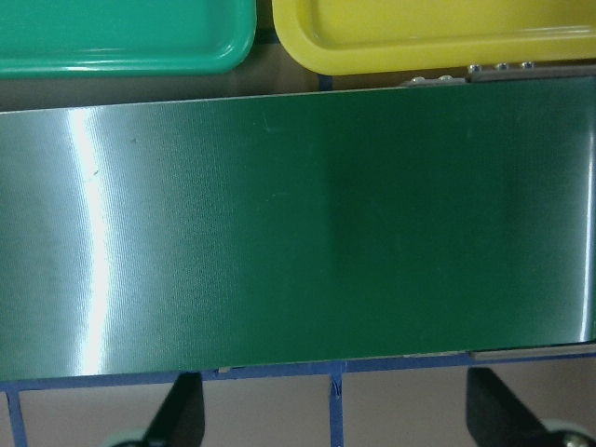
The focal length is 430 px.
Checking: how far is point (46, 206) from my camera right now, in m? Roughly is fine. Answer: 0.23 metres.
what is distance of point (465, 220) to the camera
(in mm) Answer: 238 millimetres.
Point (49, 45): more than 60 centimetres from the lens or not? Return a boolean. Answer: False
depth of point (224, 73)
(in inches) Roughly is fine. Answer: 11 inches.
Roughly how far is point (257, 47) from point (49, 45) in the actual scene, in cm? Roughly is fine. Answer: 14 centimetres.
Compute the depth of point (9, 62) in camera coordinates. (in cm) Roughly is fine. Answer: 26 centimetres.
